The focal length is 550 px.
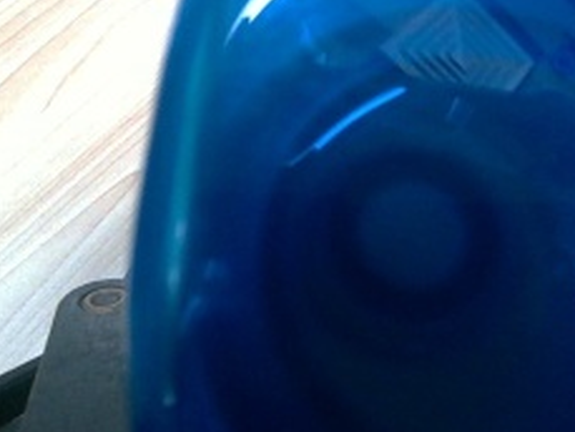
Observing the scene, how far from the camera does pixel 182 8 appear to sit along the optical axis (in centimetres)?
21.6

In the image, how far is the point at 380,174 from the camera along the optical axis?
0.661 feet

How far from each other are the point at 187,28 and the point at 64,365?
0.552 feet

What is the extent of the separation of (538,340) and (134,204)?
0.493 ft

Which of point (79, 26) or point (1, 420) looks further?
point (79, 26)

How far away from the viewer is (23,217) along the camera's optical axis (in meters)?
0.198

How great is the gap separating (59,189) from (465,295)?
0.152 metres

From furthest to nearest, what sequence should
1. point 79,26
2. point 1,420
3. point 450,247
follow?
point 79,26, point 450,247, point 1,420

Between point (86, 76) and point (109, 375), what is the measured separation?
0.563ft

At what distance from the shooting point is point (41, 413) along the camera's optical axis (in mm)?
62

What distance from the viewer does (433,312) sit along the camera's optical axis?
0.628 feet

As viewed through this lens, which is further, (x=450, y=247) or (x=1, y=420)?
(x=450, y=247)

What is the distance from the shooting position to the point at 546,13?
0.695 ft

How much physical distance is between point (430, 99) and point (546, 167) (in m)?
0.050

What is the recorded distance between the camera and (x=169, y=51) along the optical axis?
21.1 centimetres

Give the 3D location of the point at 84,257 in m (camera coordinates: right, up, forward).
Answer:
(-0.072, -0.015, 0.194)

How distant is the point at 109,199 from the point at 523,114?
159 millimetres

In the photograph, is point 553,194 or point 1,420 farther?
point 553,194

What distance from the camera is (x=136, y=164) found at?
203 millimetres

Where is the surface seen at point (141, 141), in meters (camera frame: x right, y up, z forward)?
(-0.055, 0.028, 0.205)

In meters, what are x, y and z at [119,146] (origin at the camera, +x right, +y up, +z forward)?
(-0.064, 0.026, 0.205)

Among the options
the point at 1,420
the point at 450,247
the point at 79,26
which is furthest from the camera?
the point at 79,26

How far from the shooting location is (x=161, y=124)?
20.1cm
